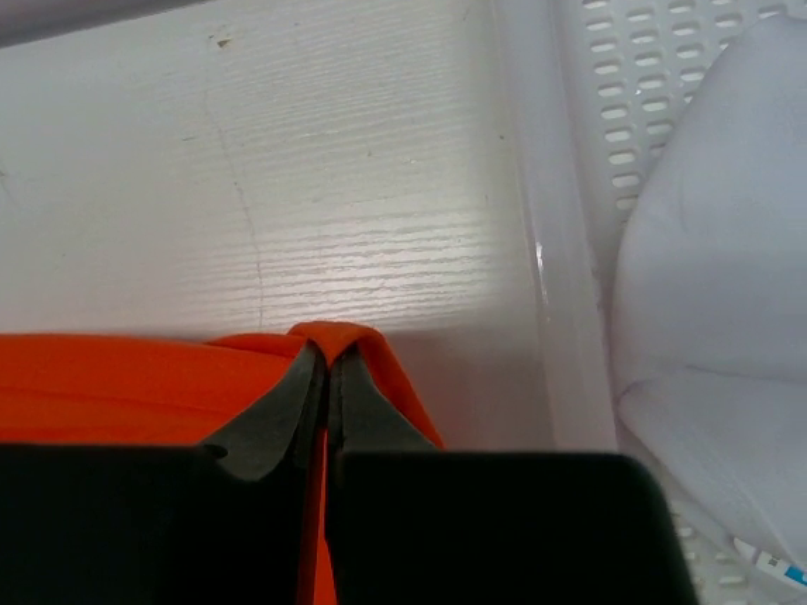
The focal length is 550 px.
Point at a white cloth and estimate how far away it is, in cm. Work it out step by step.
Location: (711, 275)
Edges: (709, 72), (709, 512)
Size in the image = 512 - 72 = 440 px
Physical size ~ 13.2 cm
Depth = focal length * physical size / size in the image = 550 * 13.2 / 440 = 16.5 cm
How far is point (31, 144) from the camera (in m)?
0.276
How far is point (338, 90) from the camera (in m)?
0.249
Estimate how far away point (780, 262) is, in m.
0.149
